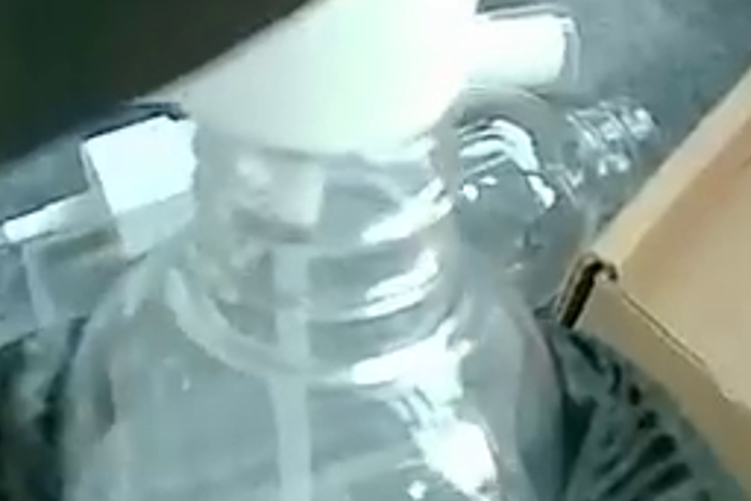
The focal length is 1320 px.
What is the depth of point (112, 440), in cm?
10.3
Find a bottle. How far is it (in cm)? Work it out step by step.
Location: (312, 402)
Endpoints: (66, 464), (556, 471)
Span in the image = √((556 − 66)² + (471 − 464)²) = 490 px
Physical span ≈ 3.9 cm
Distance from the camera = focal length × physical span ÷ span in the image = 1320 × 3.9 ÷ 490 = 10.5 cm
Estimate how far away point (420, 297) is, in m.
0.10
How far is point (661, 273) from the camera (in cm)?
25.0
